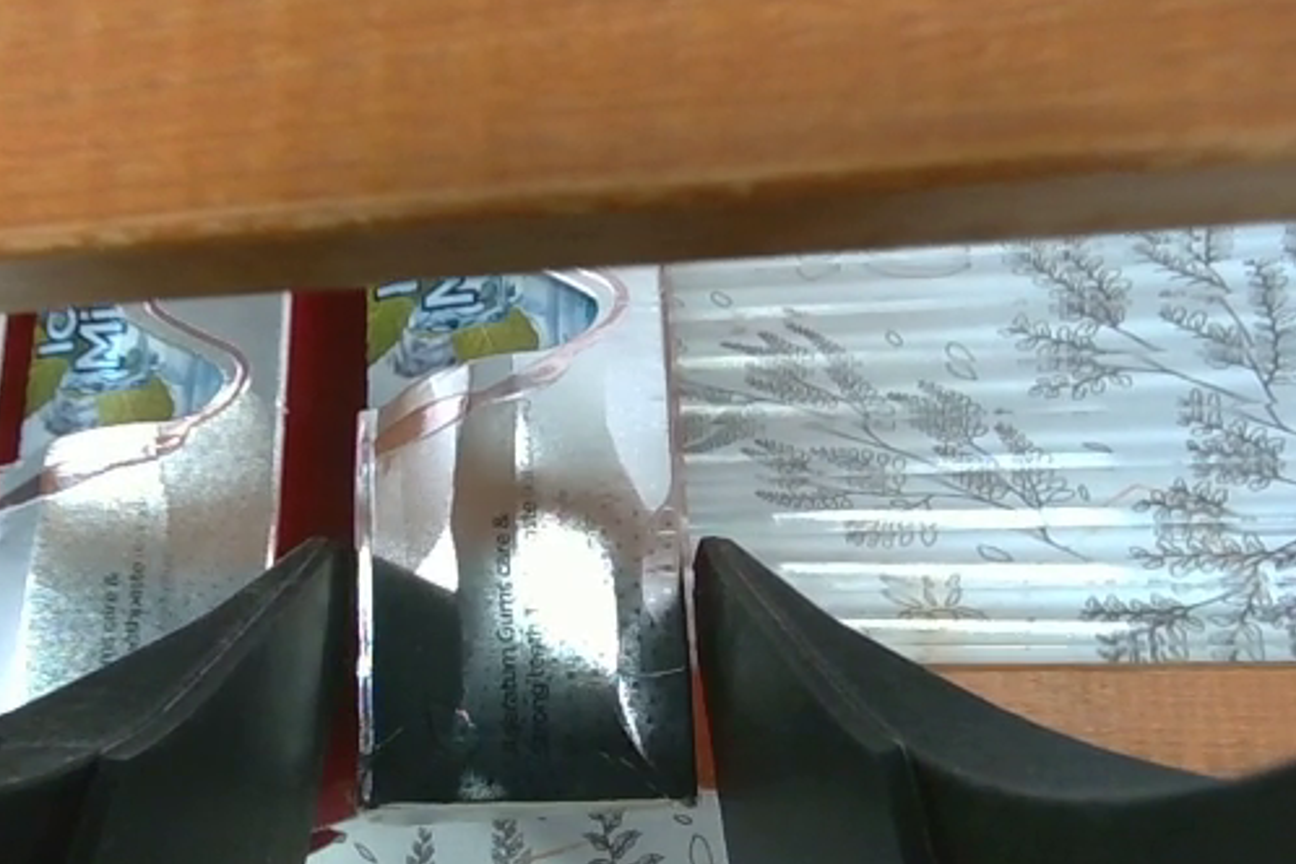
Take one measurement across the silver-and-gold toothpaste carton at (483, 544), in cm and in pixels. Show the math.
Physical span ≈ 4.2 cm
Endpoints: (359, 550), (679, 535)
Apparent span = √((679 - 359)² + (550 - 535)²) = 320 px
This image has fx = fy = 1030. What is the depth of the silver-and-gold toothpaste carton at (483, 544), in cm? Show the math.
Depth = focal length · physical span / apparent span = 1030 · 4.2 / 320 = 13.5 cm
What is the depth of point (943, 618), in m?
0.187
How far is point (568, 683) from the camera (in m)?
0.130
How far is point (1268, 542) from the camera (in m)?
0.180
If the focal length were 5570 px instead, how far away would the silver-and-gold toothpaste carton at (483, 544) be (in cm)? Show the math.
Depth = focal length · physical span / apparent span = 5570 · 4.2 / 320 = 73.1 cm
